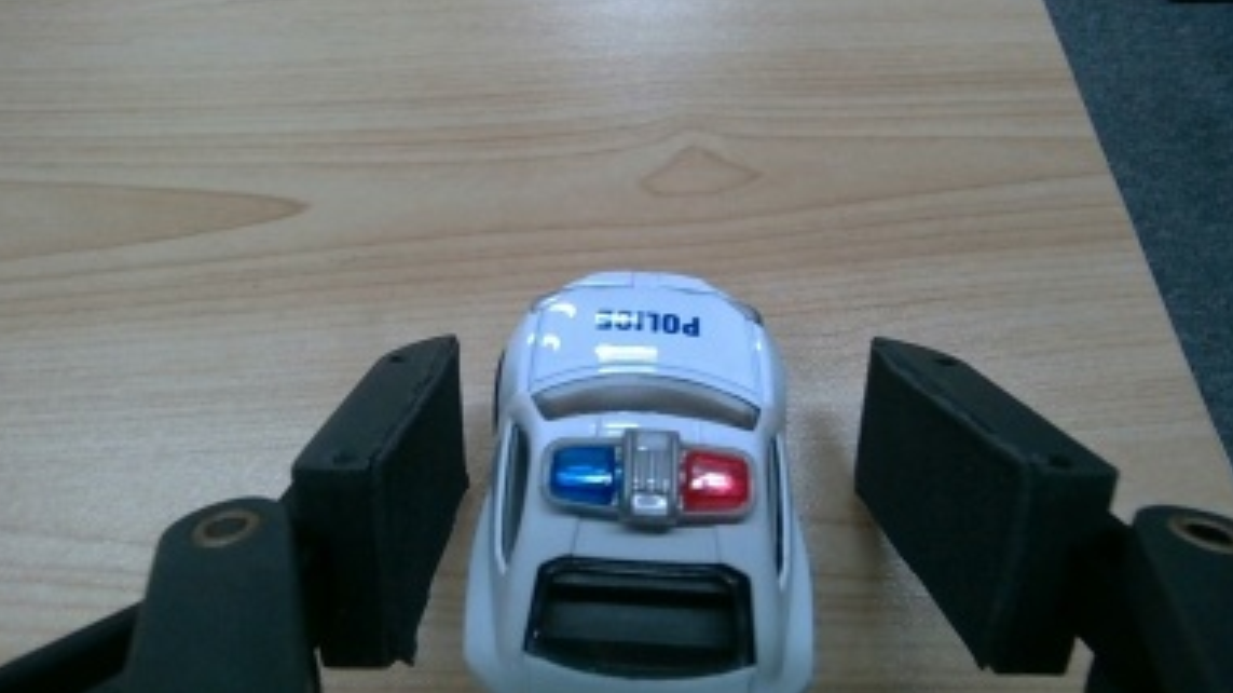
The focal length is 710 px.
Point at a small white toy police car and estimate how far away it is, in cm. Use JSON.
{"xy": [639, 616], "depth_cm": 7.4}
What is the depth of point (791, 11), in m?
0.149
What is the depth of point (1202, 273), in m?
0.843
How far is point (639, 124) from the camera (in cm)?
13.7
